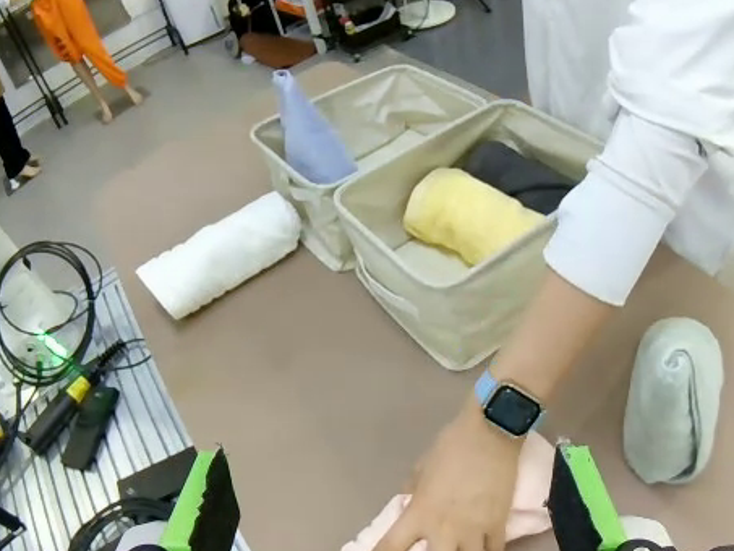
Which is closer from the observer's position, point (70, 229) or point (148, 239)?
point (148, 239)

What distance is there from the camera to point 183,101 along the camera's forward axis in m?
3.378

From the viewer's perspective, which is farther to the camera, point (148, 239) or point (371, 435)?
point (148, 239)

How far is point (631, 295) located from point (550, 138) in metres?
0.215

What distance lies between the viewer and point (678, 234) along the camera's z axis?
0.666 metres

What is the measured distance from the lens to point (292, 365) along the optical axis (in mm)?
685

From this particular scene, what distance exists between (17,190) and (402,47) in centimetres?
251.1

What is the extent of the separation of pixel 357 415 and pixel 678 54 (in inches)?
18.51

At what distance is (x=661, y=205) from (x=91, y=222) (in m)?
2.800

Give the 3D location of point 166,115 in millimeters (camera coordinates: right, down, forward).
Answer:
(-1211, -956, 3304)

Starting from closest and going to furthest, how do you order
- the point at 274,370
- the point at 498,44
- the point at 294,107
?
the point at 274,370, the point at 294,107, the point at 498,44

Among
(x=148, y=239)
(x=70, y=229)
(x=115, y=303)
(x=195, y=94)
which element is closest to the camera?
(x=148, y=239)

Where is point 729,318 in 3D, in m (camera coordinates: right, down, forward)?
(0.412, 0.048, 0.579)

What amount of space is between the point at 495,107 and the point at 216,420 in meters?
0.517

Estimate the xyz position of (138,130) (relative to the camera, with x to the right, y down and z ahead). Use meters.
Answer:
(-1.373, -0.868, 3.271)

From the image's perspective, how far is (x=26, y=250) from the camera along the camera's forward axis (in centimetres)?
88.4

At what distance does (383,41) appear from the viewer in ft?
10.611

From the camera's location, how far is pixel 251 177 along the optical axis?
97.7 cm

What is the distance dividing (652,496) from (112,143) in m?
3.449

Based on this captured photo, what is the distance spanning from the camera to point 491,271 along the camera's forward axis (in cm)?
53.9

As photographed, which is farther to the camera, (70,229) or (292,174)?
(70,229)

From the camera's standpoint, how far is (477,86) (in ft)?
8.801

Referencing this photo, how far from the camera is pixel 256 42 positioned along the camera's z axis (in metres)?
3.596
